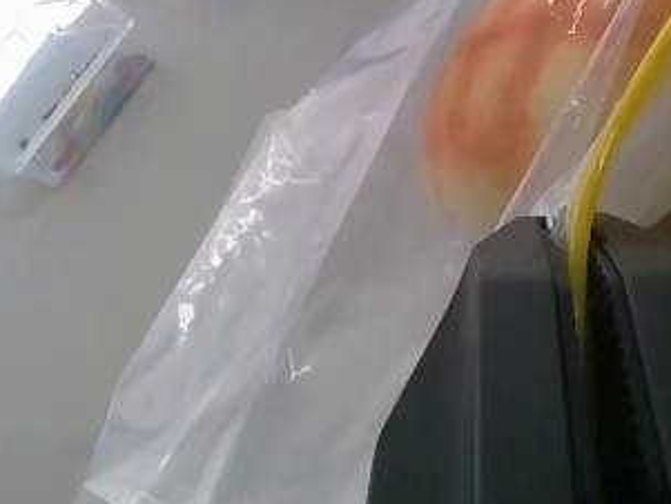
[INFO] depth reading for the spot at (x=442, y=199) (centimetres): 19.8
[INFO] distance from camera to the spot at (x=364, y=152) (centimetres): 25.6
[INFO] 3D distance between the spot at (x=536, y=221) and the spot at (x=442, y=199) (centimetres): 10.8
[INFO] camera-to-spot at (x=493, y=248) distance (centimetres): 8.3
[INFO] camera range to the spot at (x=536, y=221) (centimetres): 9.0
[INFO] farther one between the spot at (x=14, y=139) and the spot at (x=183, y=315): spot at (x=14, y=139)
